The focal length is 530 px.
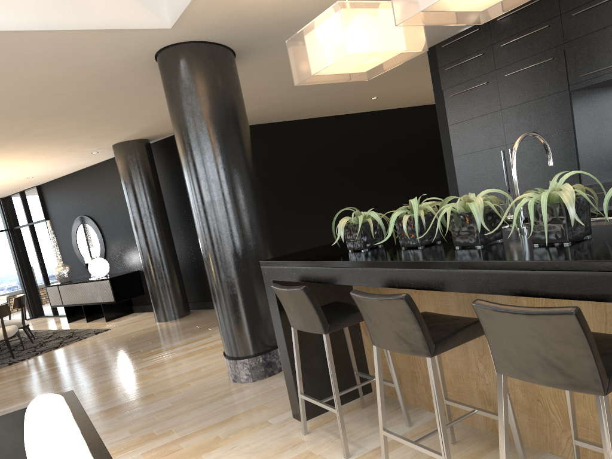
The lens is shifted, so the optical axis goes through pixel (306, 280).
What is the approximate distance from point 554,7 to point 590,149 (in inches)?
49.1

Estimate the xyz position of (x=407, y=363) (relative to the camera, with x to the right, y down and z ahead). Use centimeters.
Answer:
(63, 52, 326)

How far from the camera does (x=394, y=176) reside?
1001 cm

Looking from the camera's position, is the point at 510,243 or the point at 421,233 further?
the point at 421,233

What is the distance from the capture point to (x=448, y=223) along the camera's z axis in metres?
2.11

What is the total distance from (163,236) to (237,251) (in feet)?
13.3

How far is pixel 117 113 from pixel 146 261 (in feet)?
8.62

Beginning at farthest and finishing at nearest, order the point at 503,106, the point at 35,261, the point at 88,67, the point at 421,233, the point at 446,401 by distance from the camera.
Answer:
1. the point at 35,261
2. the point at 503,106
3. the point at 88,67
4. the point at 446,401
5. the point at 421,233

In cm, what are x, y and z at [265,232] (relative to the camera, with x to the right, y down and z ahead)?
(-35, -41, 454)

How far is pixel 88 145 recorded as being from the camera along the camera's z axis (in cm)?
745

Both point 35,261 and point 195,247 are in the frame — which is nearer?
point 195,247

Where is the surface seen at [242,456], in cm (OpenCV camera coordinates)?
(-37, 104, 311)

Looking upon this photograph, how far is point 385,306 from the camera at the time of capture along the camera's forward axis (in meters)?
2.15

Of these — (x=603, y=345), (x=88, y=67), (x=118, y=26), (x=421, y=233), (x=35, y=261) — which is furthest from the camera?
(x=35, y=261)

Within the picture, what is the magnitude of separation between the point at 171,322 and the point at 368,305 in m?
6.17

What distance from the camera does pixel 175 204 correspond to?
832 centimetres

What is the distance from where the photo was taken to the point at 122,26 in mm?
3522

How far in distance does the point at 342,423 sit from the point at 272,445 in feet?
1.88

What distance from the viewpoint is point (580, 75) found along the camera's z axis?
4435 mm

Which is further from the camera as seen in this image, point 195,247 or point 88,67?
point 195,247

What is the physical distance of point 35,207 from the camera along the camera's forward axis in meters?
10.9

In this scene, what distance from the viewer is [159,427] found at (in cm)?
383

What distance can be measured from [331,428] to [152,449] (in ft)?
3.96
